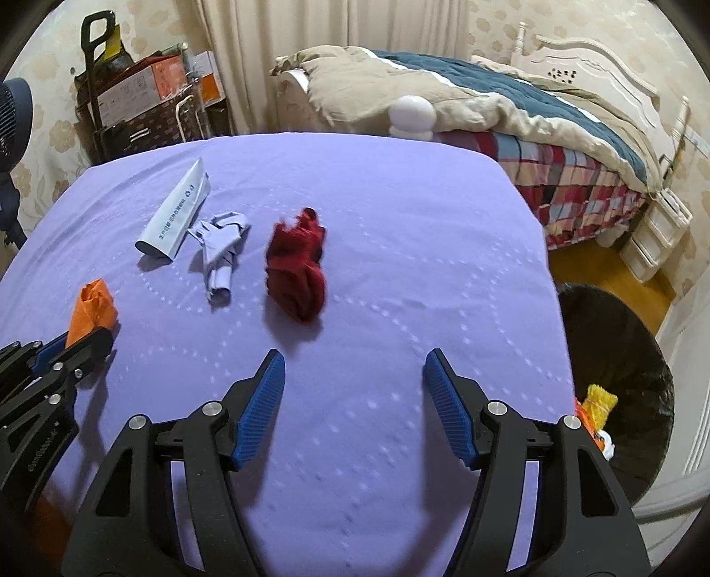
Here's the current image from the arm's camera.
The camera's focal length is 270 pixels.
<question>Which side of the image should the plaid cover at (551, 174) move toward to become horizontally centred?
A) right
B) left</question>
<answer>B) left</answer>
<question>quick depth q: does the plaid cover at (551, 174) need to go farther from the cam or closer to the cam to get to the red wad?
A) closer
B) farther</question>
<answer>A) closer</answer>
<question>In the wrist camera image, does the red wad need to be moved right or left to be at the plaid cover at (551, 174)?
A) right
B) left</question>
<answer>A) right</answer>
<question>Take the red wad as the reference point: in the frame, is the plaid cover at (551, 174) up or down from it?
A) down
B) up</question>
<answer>B) up</answer>
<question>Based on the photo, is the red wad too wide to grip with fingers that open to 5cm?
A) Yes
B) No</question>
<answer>B) No</answer>
